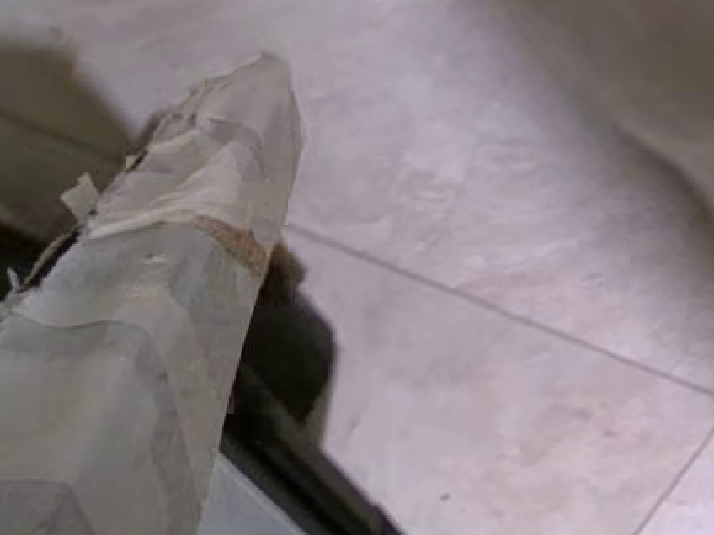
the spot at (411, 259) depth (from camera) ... 73.7cm.
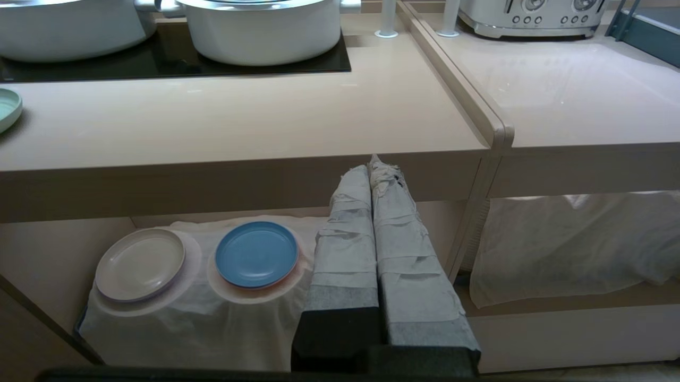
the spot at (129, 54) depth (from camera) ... 73.0cm.
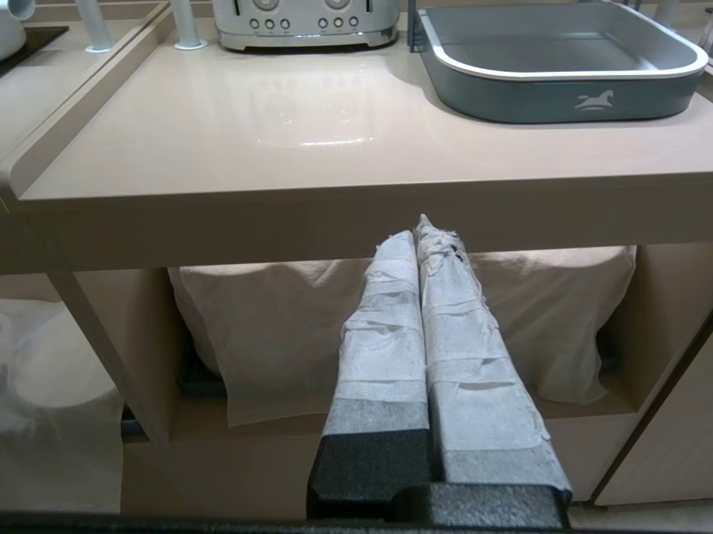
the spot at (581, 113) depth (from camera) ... 57.2cm.
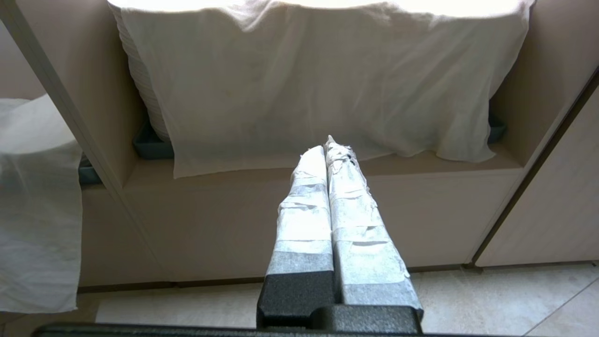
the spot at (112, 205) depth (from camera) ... 61.7cm.
